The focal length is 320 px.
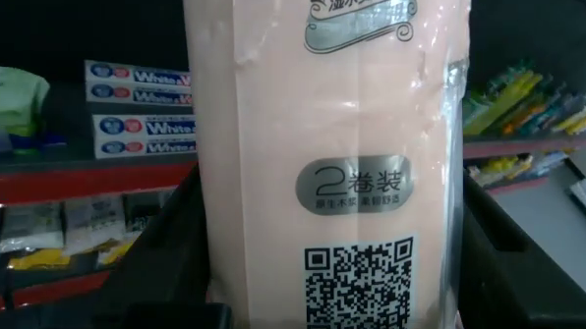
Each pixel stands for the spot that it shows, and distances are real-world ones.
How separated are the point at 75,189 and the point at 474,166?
4.334 feet

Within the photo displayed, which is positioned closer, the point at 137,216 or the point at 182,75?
the point at 182,75

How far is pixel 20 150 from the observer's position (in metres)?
0.36

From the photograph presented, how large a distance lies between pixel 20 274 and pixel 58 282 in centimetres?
6.8

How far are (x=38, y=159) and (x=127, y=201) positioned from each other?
1.202ft

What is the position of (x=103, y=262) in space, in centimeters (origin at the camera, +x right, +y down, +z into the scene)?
(-41.3, 21.4, 70.2)

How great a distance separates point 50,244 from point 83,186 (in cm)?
38.7

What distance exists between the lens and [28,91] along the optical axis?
30.6 cm

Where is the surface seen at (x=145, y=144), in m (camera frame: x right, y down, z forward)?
(-0.188, -0.025, 0.409)

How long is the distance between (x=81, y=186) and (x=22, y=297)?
43.8cm

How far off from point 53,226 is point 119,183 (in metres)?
0.40

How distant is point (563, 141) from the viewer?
126.5cm

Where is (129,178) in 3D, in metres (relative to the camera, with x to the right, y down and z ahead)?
(-0.210, 0.018, 0.414)

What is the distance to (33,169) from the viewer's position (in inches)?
14.18

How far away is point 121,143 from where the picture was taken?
0.39 m

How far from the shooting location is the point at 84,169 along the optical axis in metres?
0.38

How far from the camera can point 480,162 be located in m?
1.31

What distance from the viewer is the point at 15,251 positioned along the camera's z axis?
2.098ft

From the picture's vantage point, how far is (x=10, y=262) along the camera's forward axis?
63.4 centimetres
